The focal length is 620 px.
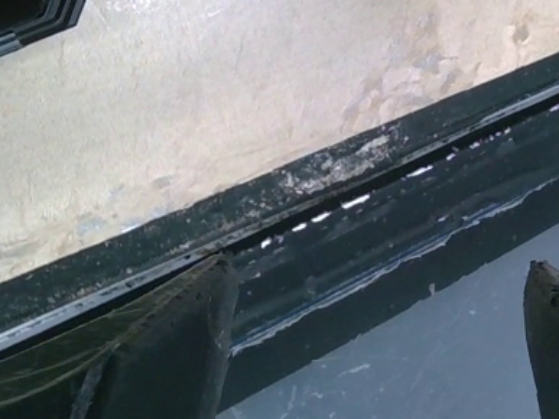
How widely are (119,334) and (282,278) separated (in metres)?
0.270

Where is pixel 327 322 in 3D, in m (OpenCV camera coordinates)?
(0.032, 0.072, 0.404)

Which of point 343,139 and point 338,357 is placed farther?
point 338,357

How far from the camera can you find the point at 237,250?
0.346m

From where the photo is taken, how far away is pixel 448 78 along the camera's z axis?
34.6 cm

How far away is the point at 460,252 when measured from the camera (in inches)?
16.80

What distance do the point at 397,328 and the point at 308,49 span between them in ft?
0.744

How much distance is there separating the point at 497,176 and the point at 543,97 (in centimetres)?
6.3

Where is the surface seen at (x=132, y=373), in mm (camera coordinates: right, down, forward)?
(-20, 23, 97)

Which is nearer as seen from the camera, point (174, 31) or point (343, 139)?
point (174, 31)

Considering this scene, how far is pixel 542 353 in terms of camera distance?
118 mm

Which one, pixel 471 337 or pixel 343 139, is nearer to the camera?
pixel 343 139

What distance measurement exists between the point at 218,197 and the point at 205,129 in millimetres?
40

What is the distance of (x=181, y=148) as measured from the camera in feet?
0.992

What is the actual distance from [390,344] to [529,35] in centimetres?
23.5

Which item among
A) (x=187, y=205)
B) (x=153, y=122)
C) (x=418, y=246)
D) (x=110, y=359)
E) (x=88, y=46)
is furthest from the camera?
(x=418, y=246)

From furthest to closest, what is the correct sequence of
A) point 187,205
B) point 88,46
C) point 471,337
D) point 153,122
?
point 471,337 > point 187,205 > point 153,122 > point 88,46

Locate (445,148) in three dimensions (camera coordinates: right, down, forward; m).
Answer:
(0.103, -0.038, 0.375)

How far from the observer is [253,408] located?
417mm

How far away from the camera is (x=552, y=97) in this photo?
394mm

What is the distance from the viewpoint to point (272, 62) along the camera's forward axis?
0.296 meters

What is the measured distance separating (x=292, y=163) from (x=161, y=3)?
109 mm

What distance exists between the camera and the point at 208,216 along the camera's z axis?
0.331 meters
